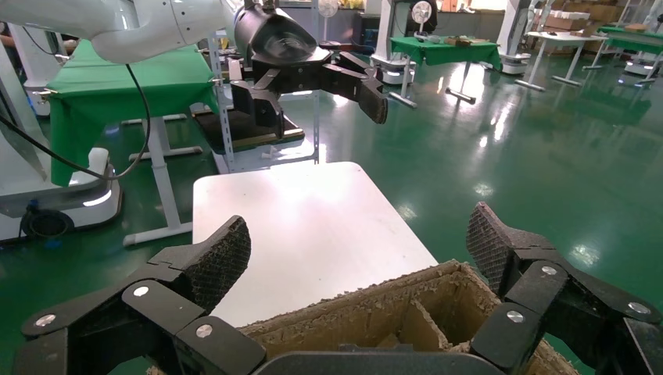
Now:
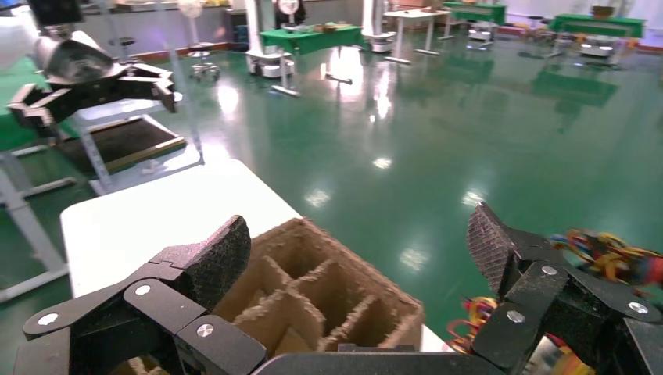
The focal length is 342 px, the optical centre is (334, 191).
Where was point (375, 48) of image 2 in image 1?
[505, 68]
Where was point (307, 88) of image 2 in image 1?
[424, 100]
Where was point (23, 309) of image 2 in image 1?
[141, 256]
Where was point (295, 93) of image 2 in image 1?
[411, 103]
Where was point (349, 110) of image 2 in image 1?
[465, 130]
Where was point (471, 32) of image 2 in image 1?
[628, 64]
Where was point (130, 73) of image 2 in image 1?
[334, 61]
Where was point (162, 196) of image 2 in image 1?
[283, 186]
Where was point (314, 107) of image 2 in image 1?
[429, 121]
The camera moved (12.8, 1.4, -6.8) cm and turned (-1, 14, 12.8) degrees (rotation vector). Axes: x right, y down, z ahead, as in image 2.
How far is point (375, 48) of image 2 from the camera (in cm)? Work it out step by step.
Same point in image 1: (505, 68)
Lens distortion: small
Corrected for the turn = (505, 68) rotated by (1, -14, -12.8) degrees = (383, 47)
Disparity in x = 383 - 375 = 8 px, too small to triangulate
Depth: about 555.3 cm
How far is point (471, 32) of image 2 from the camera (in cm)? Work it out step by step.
Same point in image 1: (628, 64)
Lens distortion: small
Corrected for the turn = (628, 64) rotated by (1, -14, -12.8) degrees = (479, 31)
Disparity in x = 479 - 471 = 8 px, too small to triangulate
Depth: about 604.6 cm
